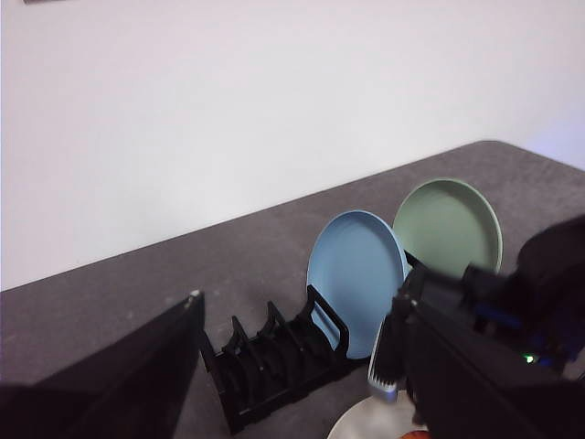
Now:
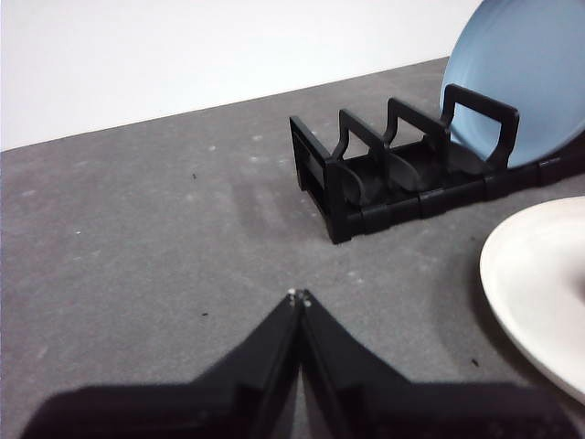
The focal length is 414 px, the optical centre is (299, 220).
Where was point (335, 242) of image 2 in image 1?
[232, 434]
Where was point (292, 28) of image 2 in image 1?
[195, 186]
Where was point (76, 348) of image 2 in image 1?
out of view
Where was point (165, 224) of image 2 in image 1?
hidden
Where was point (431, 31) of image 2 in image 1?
[309, 174]
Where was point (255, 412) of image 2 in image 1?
on the gripper
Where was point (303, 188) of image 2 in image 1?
[208, 370]
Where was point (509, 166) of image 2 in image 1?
[348, 357]
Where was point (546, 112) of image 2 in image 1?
[368, 316]
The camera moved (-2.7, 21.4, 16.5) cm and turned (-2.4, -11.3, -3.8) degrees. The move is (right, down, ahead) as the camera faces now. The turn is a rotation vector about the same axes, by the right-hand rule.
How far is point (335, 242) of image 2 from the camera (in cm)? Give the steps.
Same point in image 1: (232, 434)
Lens distortion: small
With the camera's turn undone = (232, 434) rotated by (2.4, 11.3, 3.8) degrees = (302, 407)
Parallax in y = 407 − 242 = 165 px
Pixels from centre = 407 − 220 = 187 px
Depth = (focal length × move down − pixels from centre × move ahead) ÷ parallax = (414 × 21.4 − 187 × 16.5) ÷ 165 = (8859.6 − 3085.5) ÷ 165 = 5774.1 ÷ 165 = 35.0 cm
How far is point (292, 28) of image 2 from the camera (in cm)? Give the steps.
Same point in image 1: (195, 186)
Lens distortion: small
With the camera's turn undone = (195, 186) rotated by (2.4, 11.3, 3.8) degrees = (281, 166)
Parallax in y = 166 − 28 = 138 px
Pixels from centre = 166 − 220 = -54 px
Depth = (focal length × move down − pixels from centre × move ahead) ÷ parallax = (414 × 21.4 − (-54) × 16.5) ÷ 138 = (8859.6 − (-891)) ÷ 138 = 9750.6 ÷ 138 = 70.7 cm
